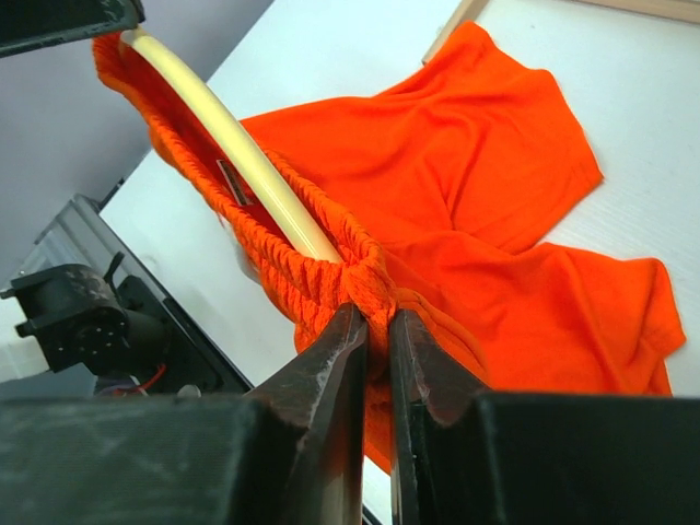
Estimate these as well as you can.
Determine whether the spot at pixel (50, 149) is positioned at a distance of less than 1000 mm from the camera.
Answer: yes
Report the depth value at the spot at pixel (185, 31). (in millimetres) Leave out the unit.
Answer: 665
Check which of the spot at pixel (459, 217) and the spot at pixel (303, 135) is farther from the camera.
Answer: spot at pixel (303, 135)
